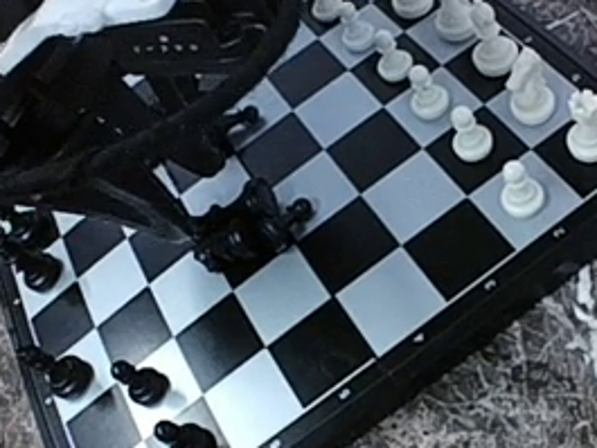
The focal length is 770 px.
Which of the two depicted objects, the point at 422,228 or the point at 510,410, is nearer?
the point at 510,410

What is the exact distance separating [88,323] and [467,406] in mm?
173

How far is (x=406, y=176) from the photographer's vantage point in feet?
1.005

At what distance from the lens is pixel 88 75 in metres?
0.247

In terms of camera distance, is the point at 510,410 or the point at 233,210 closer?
the point at 510,410

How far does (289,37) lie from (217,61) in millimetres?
22

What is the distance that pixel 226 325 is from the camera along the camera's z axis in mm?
307

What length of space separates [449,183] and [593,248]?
2.44 inches

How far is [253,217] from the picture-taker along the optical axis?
1.022 ft

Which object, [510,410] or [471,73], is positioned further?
[471,73]

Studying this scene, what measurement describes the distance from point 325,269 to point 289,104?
0.299ft

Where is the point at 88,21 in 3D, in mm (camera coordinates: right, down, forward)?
(-60, -57, 210)

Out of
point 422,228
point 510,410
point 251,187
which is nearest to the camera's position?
point 510,410

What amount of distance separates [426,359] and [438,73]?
0.426 feet

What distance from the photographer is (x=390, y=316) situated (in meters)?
0.279

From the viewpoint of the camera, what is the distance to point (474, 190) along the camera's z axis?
290mm

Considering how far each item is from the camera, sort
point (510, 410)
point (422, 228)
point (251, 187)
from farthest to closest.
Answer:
point (251, 187)
point (422, 228)
point (510, 410)

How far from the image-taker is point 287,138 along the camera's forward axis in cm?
34.4

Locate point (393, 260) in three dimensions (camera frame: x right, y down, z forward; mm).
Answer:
(36, 14, 290)

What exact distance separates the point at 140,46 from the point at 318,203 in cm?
12.2

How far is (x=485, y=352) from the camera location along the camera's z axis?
0.273 metres

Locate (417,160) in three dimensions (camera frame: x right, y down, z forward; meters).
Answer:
(0.048, -0.026, 0.308)

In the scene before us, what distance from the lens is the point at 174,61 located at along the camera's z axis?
21.9 centimetres
